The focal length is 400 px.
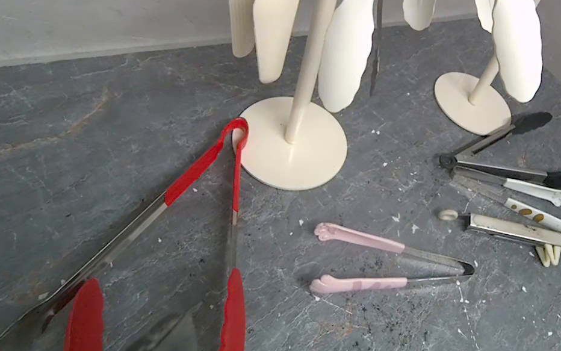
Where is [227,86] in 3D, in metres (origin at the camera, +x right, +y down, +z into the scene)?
(-0.064, -0.112, 0.561)

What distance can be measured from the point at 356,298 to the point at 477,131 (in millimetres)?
318

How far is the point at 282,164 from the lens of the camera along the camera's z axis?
49.4 centimetres

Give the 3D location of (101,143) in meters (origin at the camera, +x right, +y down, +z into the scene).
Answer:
(-0.178, -0.037, 0.490)

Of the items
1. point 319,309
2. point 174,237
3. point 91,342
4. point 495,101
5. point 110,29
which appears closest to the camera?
point 91,342

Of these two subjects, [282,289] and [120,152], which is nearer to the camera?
[282,289]

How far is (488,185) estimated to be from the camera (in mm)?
512

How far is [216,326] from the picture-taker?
39.6cm

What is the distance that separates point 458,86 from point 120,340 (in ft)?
1.771

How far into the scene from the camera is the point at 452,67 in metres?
0.662

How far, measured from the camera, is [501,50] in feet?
0.836

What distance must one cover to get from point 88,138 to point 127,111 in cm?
4.9

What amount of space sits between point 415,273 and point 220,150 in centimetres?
25.3

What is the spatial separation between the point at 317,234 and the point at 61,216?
23.2 centimetres

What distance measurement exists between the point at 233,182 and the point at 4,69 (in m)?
0.279

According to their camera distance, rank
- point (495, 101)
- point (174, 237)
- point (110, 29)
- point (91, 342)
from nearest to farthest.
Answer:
1. point (91, 342)
2. point (174, 237)
3. point (110, 29)
4. point (495, 101)

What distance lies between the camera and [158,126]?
0.511m

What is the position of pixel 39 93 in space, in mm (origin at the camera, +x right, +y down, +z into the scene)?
(-251, -90, 519)

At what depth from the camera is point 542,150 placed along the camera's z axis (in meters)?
0.568

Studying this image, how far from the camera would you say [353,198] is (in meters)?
0.482

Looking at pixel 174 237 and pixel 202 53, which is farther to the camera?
pixel 202 53

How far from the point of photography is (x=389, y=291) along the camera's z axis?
42.4 centimetres

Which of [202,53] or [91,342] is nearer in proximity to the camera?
[91,342]
